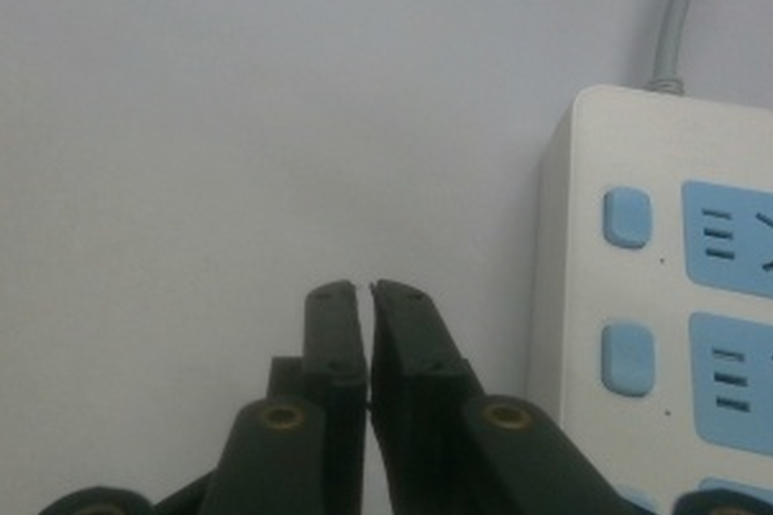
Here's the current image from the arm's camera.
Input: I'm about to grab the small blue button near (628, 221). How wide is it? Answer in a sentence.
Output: The small blue button near (628, 221) measures 1.3 cm across.
